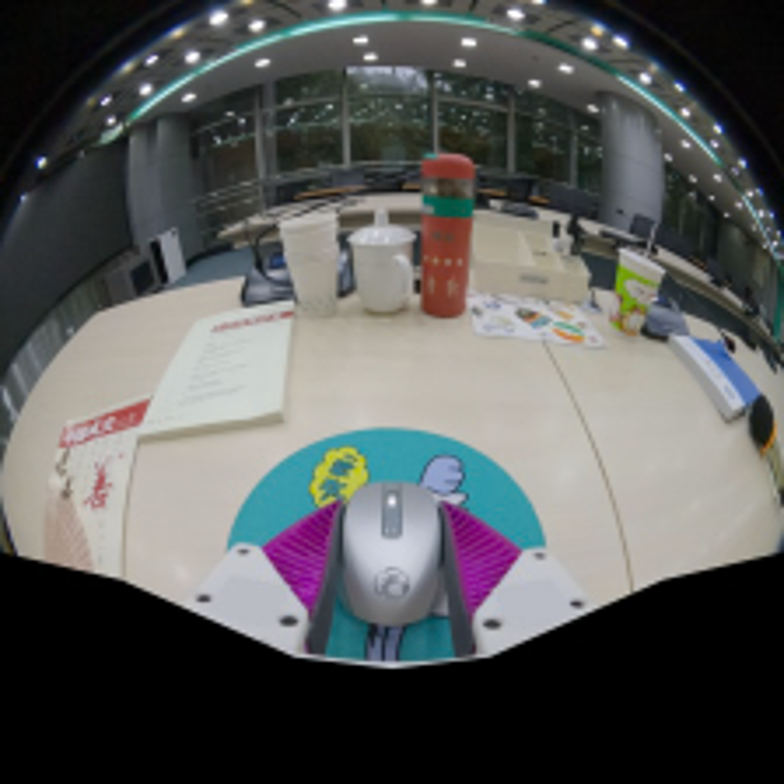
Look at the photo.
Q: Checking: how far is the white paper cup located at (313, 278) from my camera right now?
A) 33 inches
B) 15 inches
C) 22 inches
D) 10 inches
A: B
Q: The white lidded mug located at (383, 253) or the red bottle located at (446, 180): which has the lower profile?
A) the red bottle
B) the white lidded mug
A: B
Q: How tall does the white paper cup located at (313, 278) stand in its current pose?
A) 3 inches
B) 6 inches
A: A
